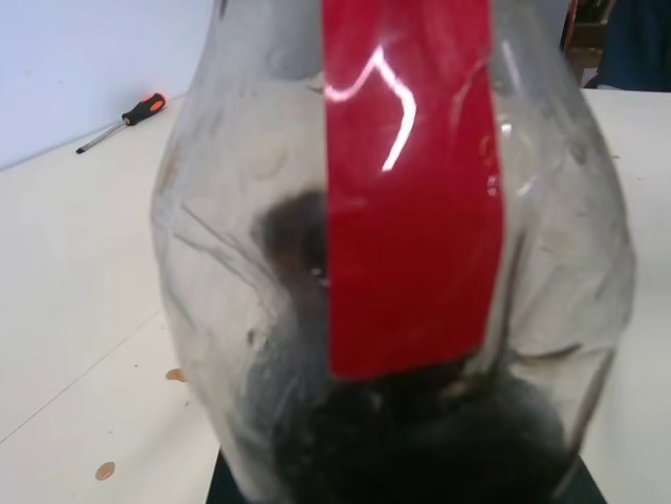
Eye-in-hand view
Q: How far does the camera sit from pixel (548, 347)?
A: 126 millimeters
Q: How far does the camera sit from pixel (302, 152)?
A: 173 millimeters
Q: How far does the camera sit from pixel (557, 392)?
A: 118 millimeters
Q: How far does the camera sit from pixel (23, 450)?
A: 221 millimeters
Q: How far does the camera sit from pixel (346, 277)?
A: 121 millimeters
